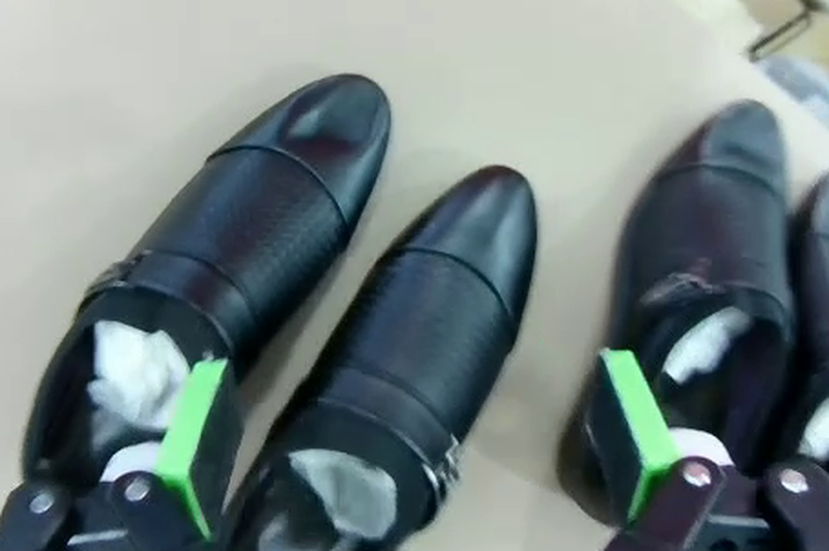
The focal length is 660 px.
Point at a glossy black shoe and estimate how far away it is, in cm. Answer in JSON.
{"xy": [355, 469], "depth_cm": 26.3}
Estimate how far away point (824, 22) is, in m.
1.175
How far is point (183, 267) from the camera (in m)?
0.266
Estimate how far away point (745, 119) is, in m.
0.382
